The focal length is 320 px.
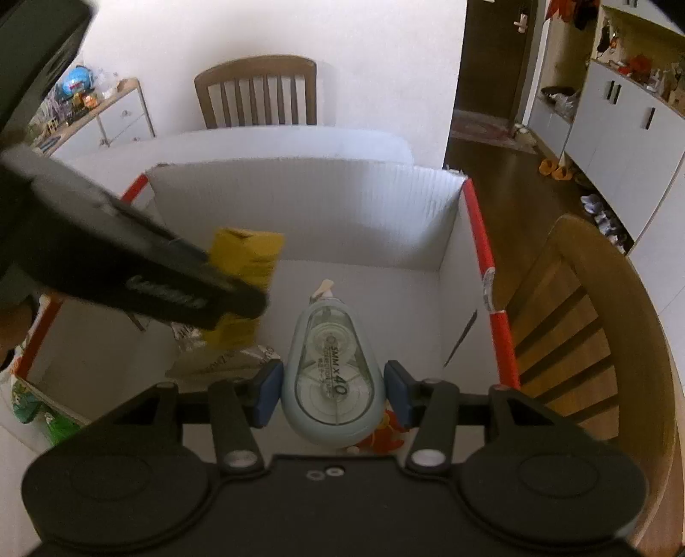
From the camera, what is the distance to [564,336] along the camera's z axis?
3.266ft

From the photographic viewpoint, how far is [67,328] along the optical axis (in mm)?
165

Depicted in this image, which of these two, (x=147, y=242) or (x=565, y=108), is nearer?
(x=147, y=242)

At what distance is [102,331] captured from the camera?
0.206 metres

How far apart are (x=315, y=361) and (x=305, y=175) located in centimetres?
15.8

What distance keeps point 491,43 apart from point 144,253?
297.3cm

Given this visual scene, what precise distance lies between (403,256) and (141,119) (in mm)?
1362

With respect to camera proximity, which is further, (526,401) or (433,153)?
(433,153)

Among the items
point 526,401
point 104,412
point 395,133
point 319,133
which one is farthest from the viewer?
point 395,133

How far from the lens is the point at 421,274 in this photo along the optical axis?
29.4 cm

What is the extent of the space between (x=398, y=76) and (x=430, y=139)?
0.305 metres

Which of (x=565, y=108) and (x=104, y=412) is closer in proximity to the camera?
(x=104, y=412)

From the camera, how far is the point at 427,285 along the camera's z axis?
287 mm

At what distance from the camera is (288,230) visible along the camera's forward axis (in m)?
0.282

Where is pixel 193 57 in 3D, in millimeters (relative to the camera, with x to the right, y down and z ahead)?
(-546, -907, 894)

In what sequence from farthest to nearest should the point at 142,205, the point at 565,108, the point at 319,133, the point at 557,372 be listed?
the point at 565,108 > the point at 557,372 > the point at 319,133 > the point at 142,205

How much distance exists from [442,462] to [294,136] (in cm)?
52.6

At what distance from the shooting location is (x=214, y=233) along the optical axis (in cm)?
29.1

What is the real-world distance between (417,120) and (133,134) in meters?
1.168

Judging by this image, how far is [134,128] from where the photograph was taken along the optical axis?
1007mm

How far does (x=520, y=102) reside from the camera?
208.7 cm

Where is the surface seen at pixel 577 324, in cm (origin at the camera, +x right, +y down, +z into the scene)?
(97.9, 12.6, 101.6)

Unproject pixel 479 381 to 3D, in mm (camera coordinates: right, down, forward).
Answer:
(77, 48, 155)
